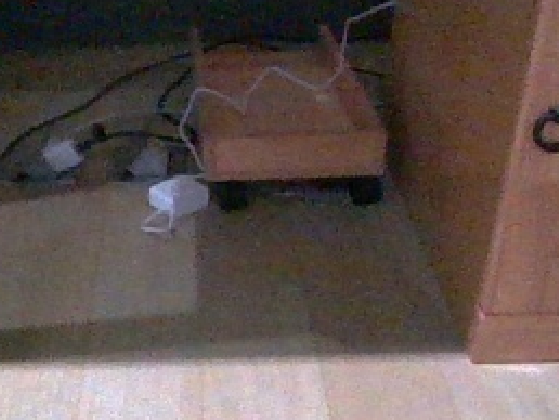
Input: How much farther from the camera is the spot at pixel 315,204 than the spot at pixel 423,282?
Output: about 16.4 centimetres
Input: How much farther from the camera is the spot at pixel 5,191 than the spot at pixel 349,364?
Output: about 29.2 centimetres
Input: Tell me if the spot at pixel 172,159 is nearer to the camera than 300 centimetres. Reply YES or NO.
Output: YES
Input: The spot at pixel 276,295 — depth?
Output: about 104.2 centimetres
